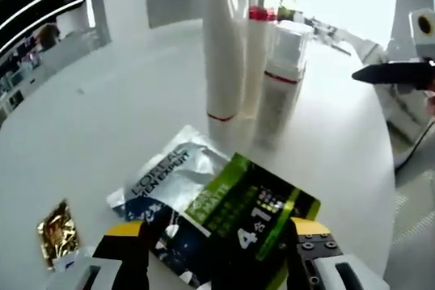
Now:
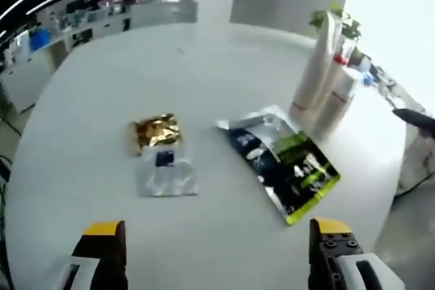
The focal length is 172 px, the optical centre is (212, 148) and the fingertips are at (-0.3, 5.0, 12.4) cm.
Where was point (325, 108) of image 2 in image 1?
[264, 101]
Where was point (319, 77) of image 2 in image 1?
[236, 56]
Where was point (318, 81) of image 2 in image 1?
[236, 63]
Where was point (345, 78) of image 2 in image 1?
[283, 41]
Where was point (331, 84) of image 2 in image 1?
[261, 60]
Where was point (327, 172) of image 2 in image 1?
[296, 208]
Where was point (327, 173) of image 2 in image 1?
[296, 209]
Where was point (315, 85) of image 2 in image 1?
[234, 70]
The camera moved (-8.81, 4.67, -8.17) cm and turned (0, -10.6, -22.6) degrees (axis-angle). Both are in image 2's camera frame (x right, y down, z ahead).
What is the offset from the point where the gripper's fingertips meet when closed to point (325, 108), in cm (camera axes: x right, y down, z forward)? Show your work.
Same point in image 1: (264, 101)
Lens distortion: too large to triangulate
Estimated depth ~ 20.6 cm
Right of the camera ~ 16.5 cm
Down from the camera ~ -5.9 cm
Offset = (right, down, depth) - fingertips = (16.5, -5.9, 20.6) - (-0.3, 5.0, 12.4) = (16.8, -10.9, 8.2) cm
Would closing now pinch that exact spot? no
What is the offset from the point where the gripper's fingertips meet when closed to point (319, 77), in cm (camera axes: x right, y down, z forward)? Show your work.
Same point in image 1: (236, 56)
Lens distortion: too large to triangulate
Estimated depth ~ 18.7 cm
Right of the camera ~ 14.8 cm
Down from the camera ~ -9.8 cm
Offset = (right, down, depth) - fingertips = (14.8, -9.8, 18.7) - (-0.3, 5.0, 12.4) = (15.1, -14.8, 6.3) cm
Would closing now pinch that exact spot? no
